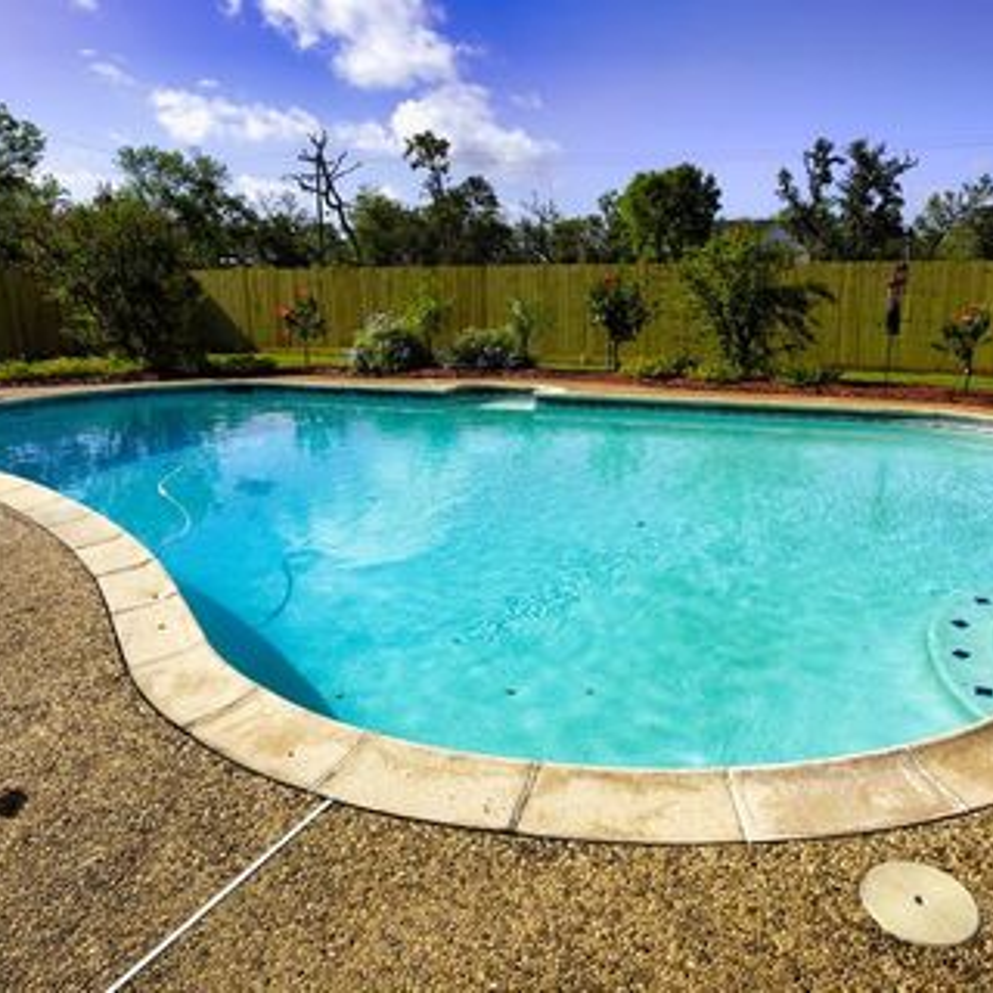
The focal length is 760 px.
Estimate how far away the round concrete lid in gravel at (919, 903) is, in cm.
223.0
